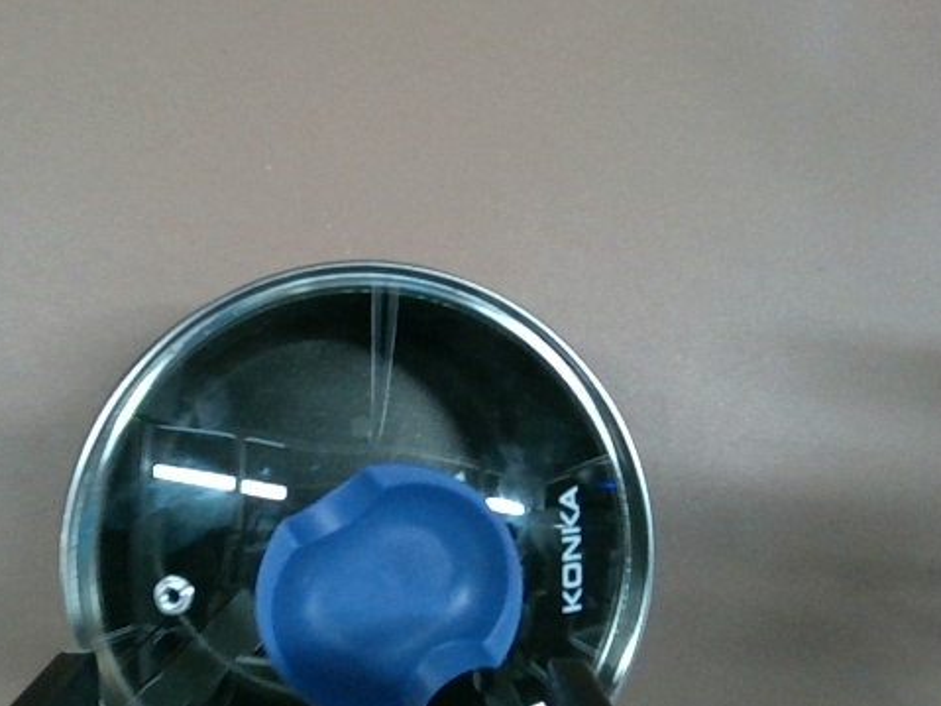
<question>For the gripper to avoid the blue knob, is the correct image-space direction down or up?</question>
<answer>Down.</answer>
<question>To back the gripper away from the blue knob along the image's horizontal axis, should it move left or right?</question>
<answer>Left.</answer>
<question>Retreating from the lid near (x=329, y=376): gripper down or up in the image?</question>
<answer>Down.</answer>
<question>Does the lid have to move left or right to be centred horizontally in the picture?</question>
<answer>Right.</answer>
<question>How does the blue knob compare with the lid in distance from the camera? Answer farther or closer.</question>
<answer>Closer.</answer>
